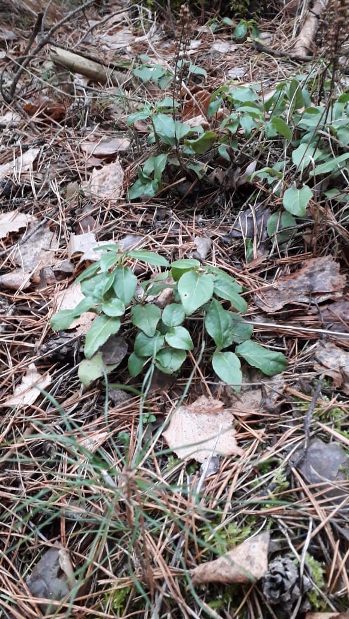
real distance the dry fallen leaf at (x=304, y=285) to the green leaf at (x=218, y=324) - 4.0 inches
real distance the small pine cone at (x=285, y=584) to the green plant at (x=168, y=321) - 8.2 inches
real distance the surface at (x=304, y=384) to the dry branch at (x=86, y=66) - 23.9 inches
real distance the surface at (x=276, y=442) to the surface at (x=94, y=95) - 23.0 inches
more distant: the dry branch at (x=86, y=66) or the dry fallen leaf at (x=304, y=285) - the dry branch
viewer distance to the small pine cone at (x=285, y=584) - 12.5 inches
distance from camera to the green plant at (x=168, y=321) - 17.1 inches
distance camera to the green leaf at (x=218, y=324) - 16.9 inches
